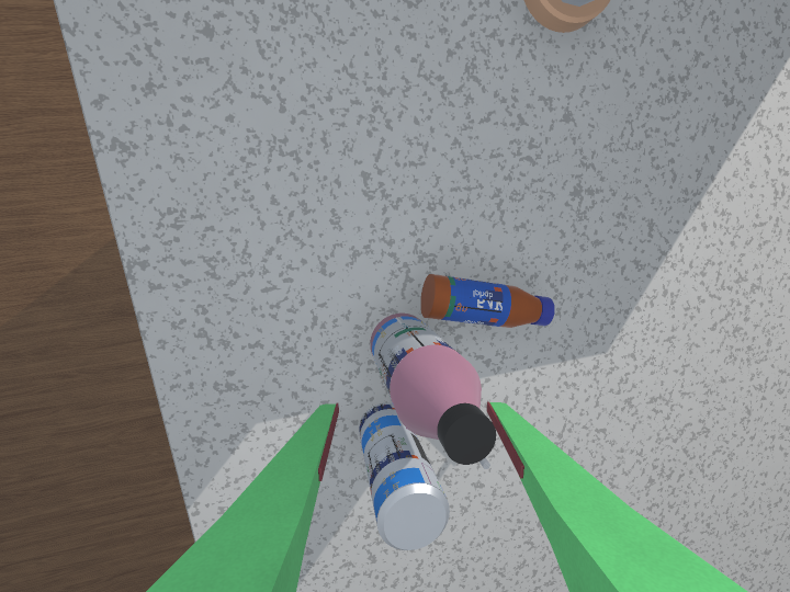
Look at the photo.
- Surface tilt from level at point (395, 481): 90 degrees
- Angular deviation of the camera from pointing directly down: 15 degrees
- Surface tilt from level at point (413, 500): 1 degree
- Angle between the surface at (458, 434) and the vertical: 90 degrees
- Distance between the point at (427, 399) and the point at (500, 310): 6 in
